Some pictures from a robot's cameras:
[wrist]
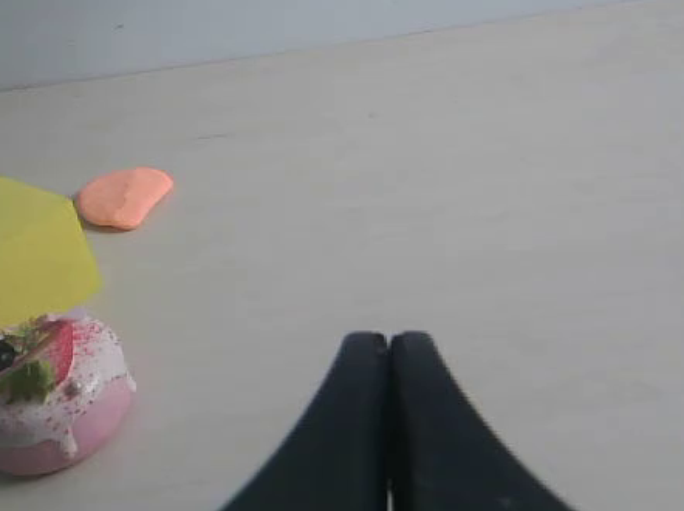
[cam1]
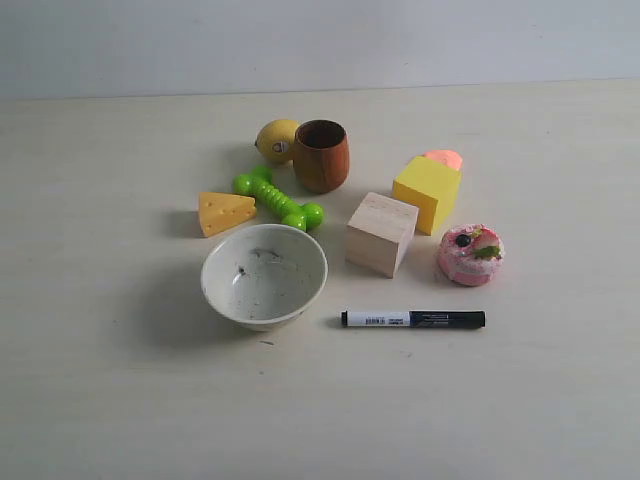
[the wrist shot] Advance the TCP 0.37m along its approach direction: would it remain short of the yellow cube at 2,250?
No.
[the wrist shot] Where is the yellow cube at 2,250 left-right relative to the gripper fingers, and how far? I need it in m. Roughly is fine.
Left 0.18m.
